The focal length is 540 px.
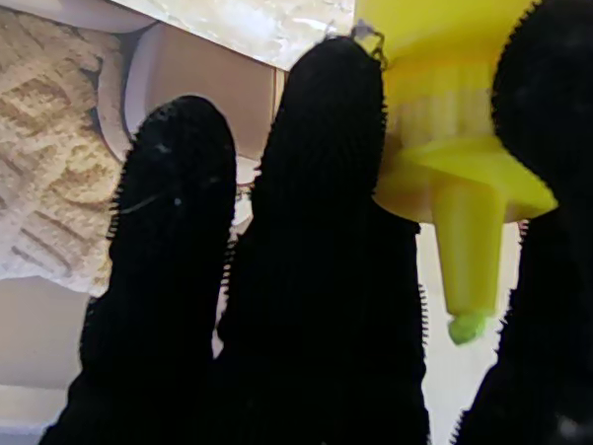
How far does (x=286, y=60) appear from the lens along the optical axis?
1.328ft

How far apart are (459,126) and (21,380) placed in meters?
0.242

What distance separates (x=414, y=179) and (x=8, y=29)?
0.304 metres

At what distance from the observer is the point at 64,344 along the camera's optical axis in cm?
27.9

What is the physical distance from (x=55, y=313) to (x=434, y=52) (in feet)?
0.794

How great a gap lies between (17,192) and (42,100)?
6.0 centimetres

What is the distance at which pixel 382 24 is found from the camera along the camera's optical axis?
11.0cm

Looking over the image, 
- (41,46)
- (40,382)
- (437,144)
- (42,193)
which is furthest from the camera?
(41,46)

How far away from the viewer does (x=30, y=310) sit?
0.276 m

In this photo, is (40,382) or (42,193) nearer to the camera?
(40,382)

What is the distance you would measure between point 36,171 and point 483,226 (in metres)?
0.262

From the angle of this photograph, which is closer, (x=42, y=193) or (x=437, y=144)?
(x=437, y=144)

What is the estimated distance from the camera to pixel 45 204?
0.295m

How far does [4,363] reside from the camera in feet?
0.863

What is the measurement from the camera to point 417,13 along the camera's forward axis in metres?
0.103

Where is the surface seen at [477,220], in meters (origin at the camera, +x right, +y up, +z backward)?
(0.035, 0.000, -0.100)

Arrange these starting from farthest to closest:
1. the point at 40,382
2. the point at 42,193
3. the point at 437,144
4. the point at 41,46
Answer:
1. the point at 41,46
2. the point at 42,193
3. the point at 40,382
4. the point at 437,144

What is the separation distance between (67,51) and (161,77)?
0.180ft

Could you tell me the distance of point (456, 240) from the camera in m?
0.102

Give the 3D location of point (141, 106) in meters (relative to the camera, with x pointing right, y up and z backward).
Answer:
(-0.094, 0.073, -0.348)

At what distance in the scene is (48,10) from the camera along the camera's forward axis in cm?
34.3

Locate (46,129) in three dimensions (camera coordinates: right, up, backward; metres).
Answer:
(-0.133, 0.051, -0.310)
